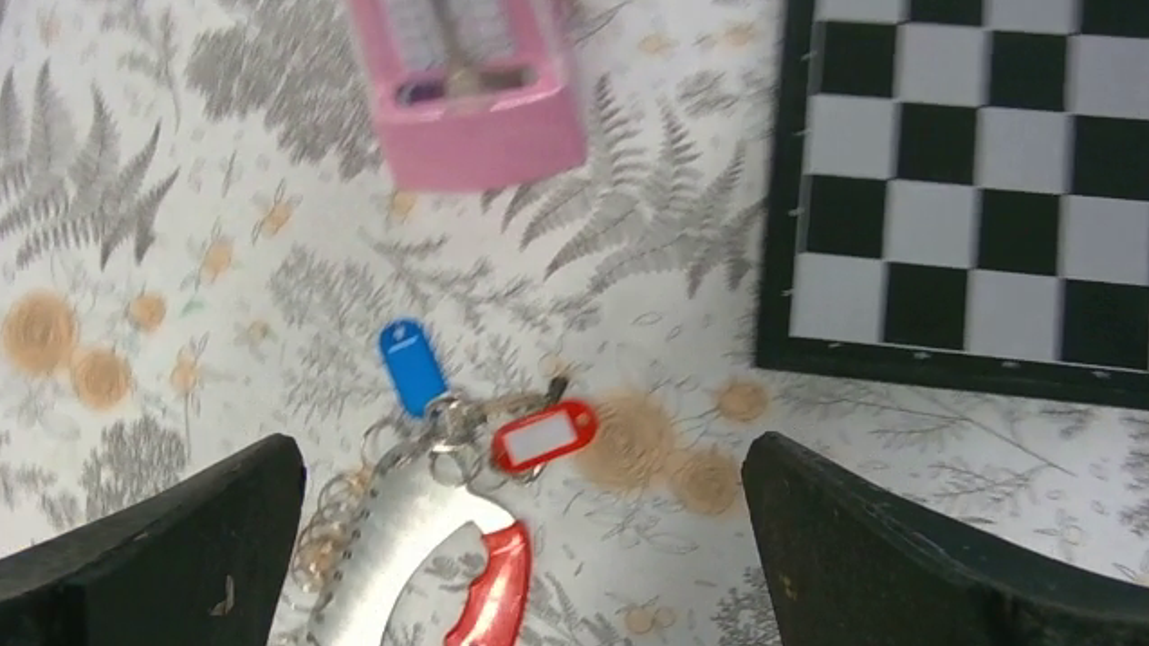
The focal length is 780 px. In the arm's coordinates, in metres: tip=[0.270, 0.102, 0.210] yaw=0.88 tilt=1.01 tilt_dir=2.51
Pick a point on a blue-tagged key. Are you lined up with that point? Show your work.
Blue-tagged key: pixel (404, 347)
Going straight down, the gripper lands at: (572, 452)
Offset right in the image ≈ -0.076 m
Offset up in the image ≈ 0.048 m
Image right, in the arm's axes = (cos(yaw), sin(yaw)) = (cos(0.88), sin(0.88)) = (0.637, 0.771)
Image up, in the arm's axes = (-sin(yaw), cos(yaw)) = (-0.771, 0.637)
Move = offset right * image right + offset up * image up = -0.076 * (0.637, 0.771) + 0.048 * (-0.771, 0.637) = (-0.085, -0.028) m
New position = tip + move = (0.270, 0.102) + (-0.085, -0.028) = (0.185, 0.074) m
Length of the move = sqrt((-0.085)^2 + (-0.028)^2) = 0.089 m
Lined up (within 0.02 m)? 0.089 >= 0.02, so no
